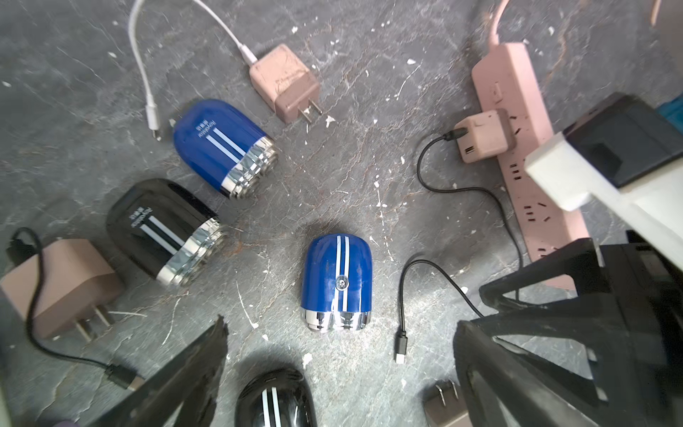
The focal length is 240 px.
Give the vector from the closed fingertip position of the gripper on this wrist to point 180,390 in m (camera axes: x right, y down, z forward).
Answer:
(-0.045, -0.001, -0.028)

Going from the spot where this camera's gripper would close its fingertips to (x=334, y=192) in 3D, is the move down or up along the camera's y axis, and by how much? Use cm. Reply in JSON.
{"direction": "up", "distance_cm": 6.0}

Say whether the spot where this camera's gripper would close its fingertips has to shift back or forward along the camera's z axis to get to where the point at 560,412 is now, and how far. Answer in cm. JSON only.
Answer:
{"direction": "back", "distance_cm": 4.2}

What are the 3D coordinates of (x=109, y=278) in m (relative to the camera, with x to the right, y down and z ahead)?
(-0.163, 0.050, 0.168)

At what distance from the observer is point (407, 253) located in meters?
0.23

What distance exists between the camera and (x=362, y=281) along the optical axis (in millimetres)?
182

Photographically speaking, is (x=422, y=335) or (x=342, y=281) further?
(x=422, y=335)

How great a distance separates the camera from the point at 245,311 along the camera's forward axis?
193mm

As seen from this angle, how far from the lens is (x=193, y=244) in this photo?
0.16 meters

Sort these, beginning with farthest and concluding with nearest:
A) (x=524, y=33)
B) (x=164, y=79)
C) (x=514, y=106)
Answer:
(x=524, y=33)
(x=514, y=106)
(x=164, y=79)

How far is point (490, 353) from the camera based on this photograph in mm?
72

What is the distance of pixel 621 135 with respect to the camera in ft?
0.31

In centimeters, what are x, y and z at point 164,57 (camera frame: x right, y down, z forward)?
(-15.0, -11.6, 20.2)

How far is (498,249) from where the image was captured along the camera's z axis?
9.65 inches

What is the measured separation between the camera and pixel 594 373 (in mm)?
118

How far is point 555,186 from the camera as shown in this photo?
116mm

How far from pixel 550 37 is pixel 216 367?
44.8cm

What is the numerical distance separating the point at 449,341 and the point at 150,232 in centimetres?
25.9

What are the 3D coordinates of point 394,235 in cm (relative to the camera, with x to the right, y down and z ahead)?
(5.1, 2.7, 22.4)

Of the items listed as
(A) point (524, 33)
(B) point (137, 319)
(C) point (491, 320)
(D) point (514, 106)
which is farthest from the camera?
(A) point (524, 33)

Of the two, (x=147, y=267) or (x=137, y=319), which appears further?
(x=137, y=319)

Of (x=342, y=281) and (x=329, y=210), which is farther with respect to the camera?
(x=329, y=210)

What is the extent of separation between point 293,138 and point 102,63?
0.16 meters

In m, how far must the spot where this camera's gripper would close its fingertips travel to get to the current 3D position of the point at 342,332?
0.12

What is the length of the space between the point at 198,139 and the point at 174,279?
0.09 metres

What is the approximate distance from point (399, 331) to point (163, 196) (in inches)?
8.46

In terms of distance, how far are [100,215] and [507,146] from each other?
1.152ft
